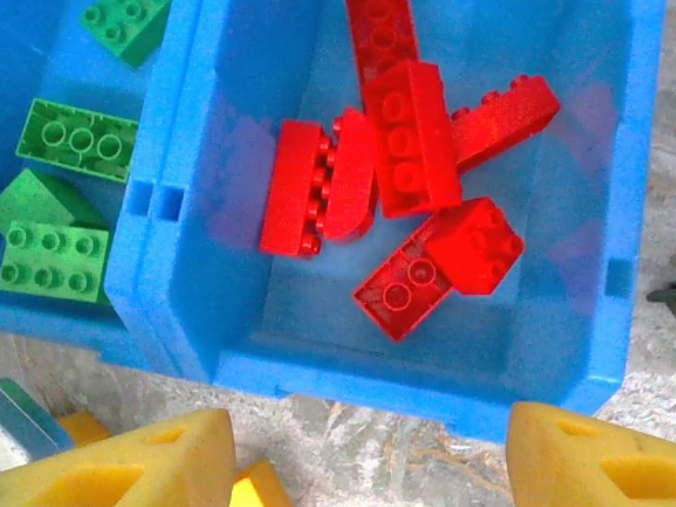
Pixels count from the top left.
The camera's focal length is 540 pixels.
### What's the distance to the green bricks at pixel (77, 140) from the camera position?
A) 295.9 centimetres B) 61.6 centimetres C) 28.1 centimetres D) 135.0 centimetres
C

### Between the red bricks at pixel (405, 154) and the spot at pixel (586, 437), which is at greater depth?
A) the spot at pixel (586, 437) B) the red bricks at pixel (405, 154)
B

### which is nearer, the spot at pixel (257, 14) or the spot at pixel (557, 488)
A) the spot at pixel (557, 488) B) the spot at pixel (257, 14)
A

### Can you tell me which is farther away, the spot at pixel (199, 67) or the spot at pixel (95, 415)?
A) the spot at pixel (199, 67) B) the spot at pixel (95, 415)
B

### Determine whether the spot at pixel (631, 188) is positioned at a distance of less than 10 centimetres from the camera.
A) Yes B) No
B

### The spot at pixel (172, 62) — depth?
A) 8.8 centimetres B) 18.0 centimetres
B

### What's the length of the vector from the spot at pixel (172, 62) to the red bricks at pixel (405, 154)?
A) 2.1 centimetres B) 10.1 centimetres C) 6.0 centimetres D) 3.6 centimetres
B

